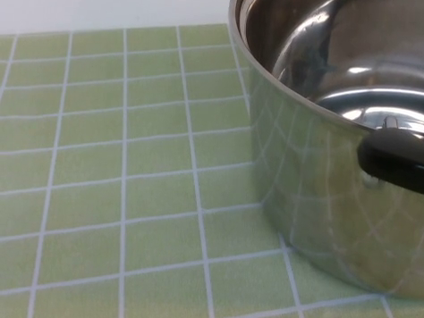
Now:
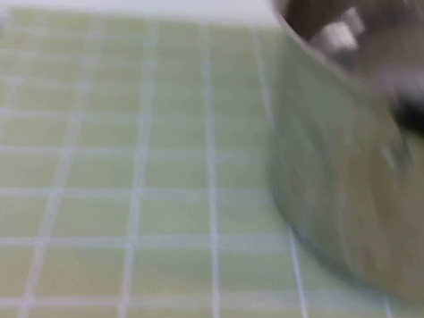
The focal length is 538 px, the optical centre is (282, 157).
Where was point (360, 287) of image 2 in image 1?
[358, 292]
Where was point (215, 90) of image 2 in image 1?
[194, 100]
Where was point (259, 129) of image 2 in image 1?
[243, 135]
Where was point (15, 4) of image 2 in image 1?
out of view
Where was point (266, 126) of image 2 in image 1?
[249, 131]
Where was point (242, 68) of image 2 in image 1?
[221, 71]
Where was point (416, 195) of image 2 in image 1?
[396, 204]
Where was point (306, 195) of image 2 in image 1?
[291, 208]
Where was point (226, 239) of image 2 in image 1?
[219, 260]
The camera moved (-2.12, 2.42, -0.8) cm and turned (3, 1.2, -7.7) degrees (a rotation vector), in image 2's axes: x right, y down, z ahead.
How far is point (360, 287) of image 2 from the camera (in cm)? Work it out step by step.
Same point in image 1: (358, 292)
Lens distortion: small
With the camera's turn undone = (358, 292) rotated by (-3, -1.2, 7.7) degrees = (327, 330)
Disparity in y = 330 - 287 = 43 px
Pixels from centre = 330 - 157 = 173 px
Depth = (focal length · move down - pixels from centre · move ahead) / disparity = (538 · 2.42 - 173 · (-0.8)) / 43 = (1301.96 - (-138.4)) / 43 = 1440.36 / 43 = 33.5 cm
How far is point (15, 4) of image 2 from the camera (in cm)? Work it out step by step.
Same point in image 1: out of view, so can't triangulate
Depth ≈ 55.8 cm
